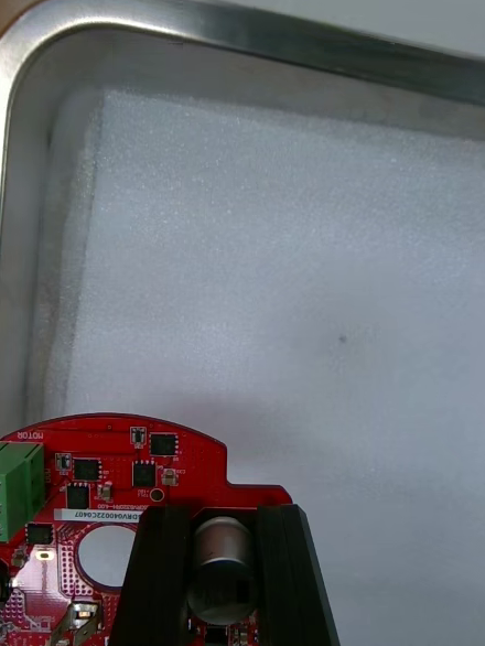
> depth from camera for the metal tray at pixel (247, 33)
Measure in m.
Approximately 0.112 meters.
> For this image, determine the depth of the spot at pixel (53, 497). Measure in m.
Approximately 0.107 meters.
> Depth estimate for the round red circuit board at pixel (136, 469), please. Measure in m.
Approximately 0.107 meters.
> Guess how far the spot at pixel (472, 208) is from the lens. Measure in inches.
Approximately 6.1 inches.
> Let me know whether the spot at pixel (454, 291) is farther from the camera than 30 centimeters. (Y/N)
N.
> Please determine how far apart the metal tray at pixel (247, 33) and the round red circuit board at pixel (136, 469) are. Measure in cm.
Approximately 11.6 centimeters.
